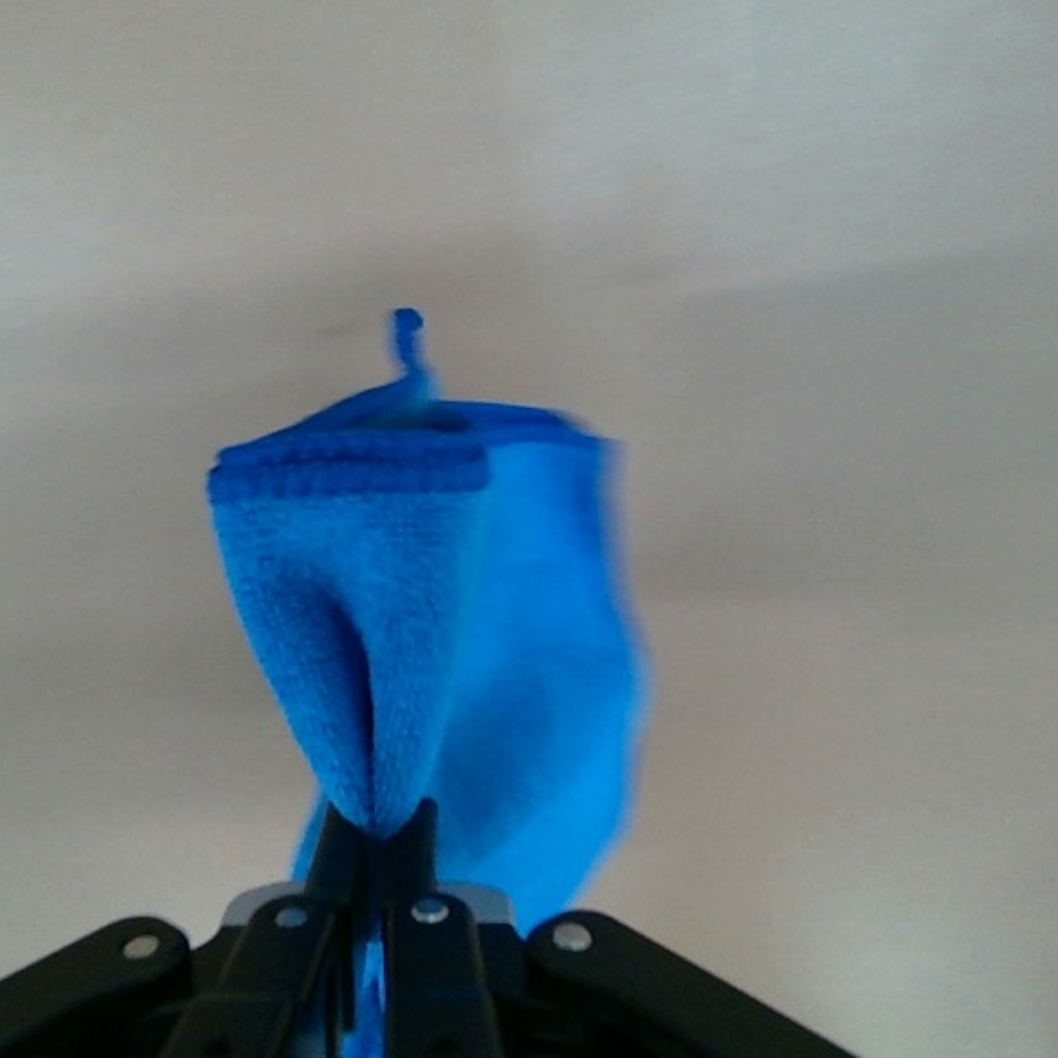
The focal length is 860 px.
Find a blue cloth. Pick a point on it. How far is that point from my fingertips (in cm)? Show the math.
Where the fingertips would meet: pixel (381, 843), depth ≈ 16.4 cm
Blue cloth: pixel (419, 549), depth ≈ 14.1 cm
Forward = object depth − fingertip depth = 14.1 − 16.4 = -2.3 cm
Right of the fingertips ≈ 0.8 cm
Down from the fingertips ≈ -5.7 cm
Straight-line distance = √(forward² + right² + down²) = √((-2.3)² + 0.8² + (-5.7)²) = 6.2 cm
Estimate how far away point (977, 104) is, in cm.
31.1
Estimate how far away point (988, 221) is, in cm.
32.5
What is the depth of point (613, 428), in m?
0.376
